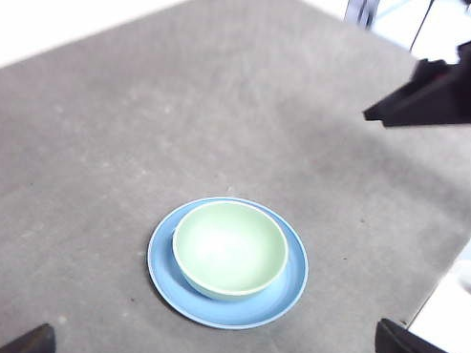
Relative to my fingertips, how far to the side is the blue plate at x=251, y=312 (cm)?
Around 3.9 cm right.

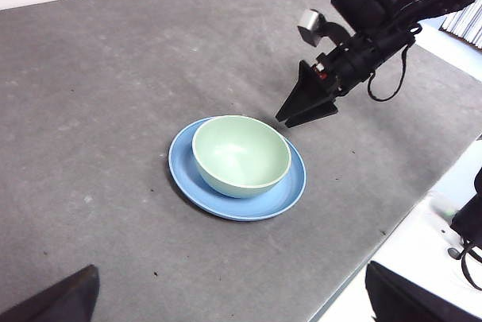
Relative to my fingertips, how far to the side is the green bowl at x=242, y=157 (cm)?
Around 1.2 cm right.

